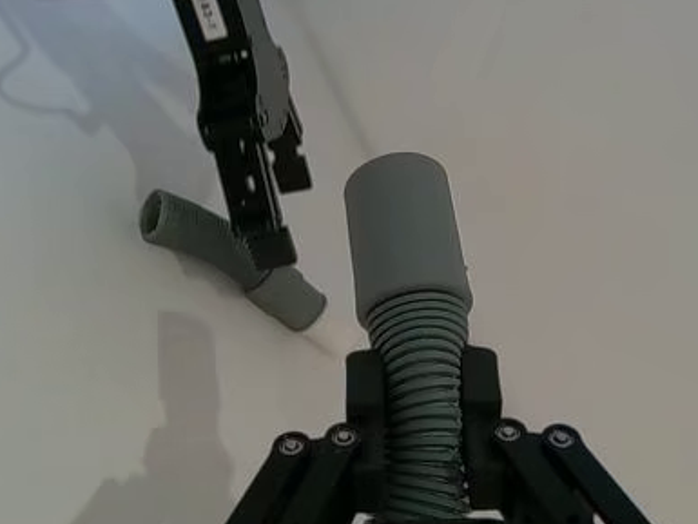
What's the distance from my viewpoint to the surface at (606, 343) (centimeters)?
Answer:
52.2 centimeters
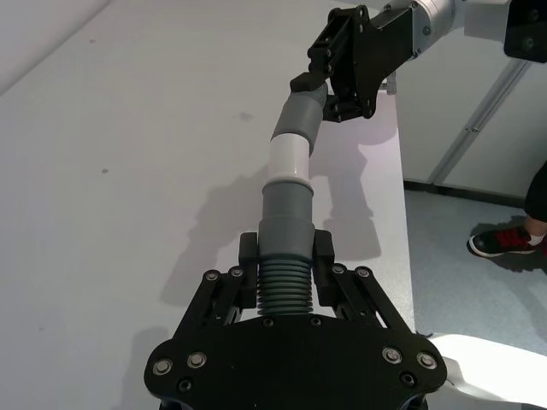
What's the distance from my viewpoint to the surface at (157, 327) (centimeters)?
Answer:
25.6 centimeters
